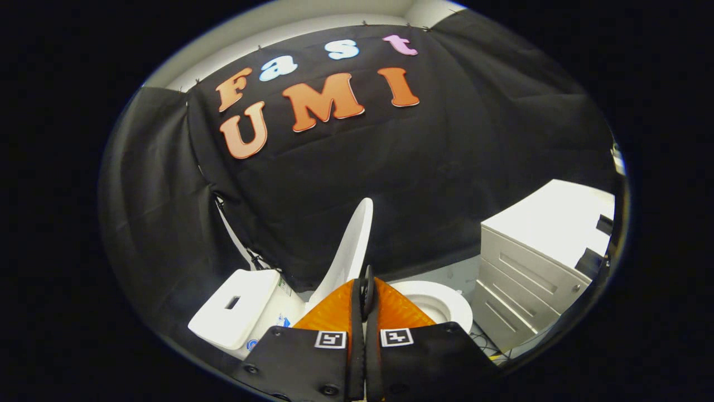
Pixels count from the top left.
From where the picture was taken, the grey floor @ x=454, y=273 is about 40.3 inches away.
The point at x=414, y=231 appears at a camera distance of 42.2 inches.
Seen from the camera, the white tank @ x=240, y=312 lies at a depth of 10.7 inches.
Between the point at x=424, y=93 and the point at x=454, y=225, the lens is nearest to the point at x=424, y=93.
